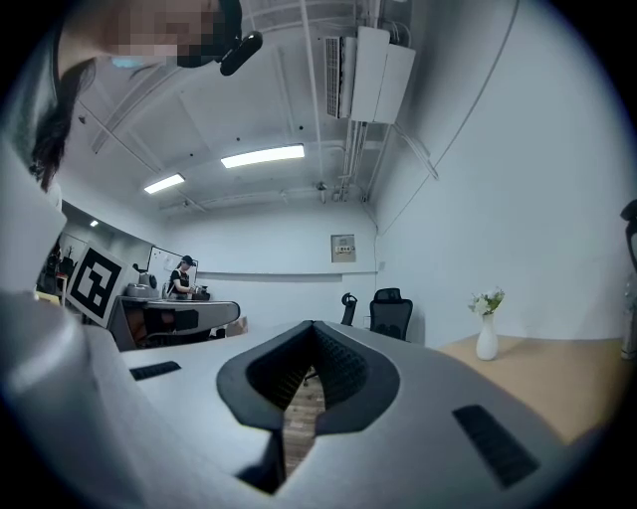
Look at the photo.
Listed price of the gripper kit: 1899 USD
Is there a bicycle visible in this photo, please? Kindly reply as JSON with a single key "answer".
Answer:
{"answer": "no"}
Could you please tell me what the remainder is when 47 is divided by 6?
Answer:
The remainder when 47 is divided by 6 is 5.
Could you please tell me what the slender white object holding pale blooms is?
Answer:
A flower vase
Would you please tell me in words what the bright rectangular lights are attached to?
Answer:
The bright rectangular lights are on the ceiling.
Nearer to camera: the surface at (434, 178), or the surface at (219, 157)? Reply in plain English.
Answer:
In the comparison between the surface at (434, 178) and the surface at (219, 157), the closer to the camera is the surface at (434, 178).
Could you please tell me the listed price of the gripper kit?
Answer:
1899 USD
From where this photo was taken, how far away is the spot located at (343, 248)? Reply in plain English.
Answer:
From the viewpoint of this photo, the spot located at (343, 248) is 2.8 m away.
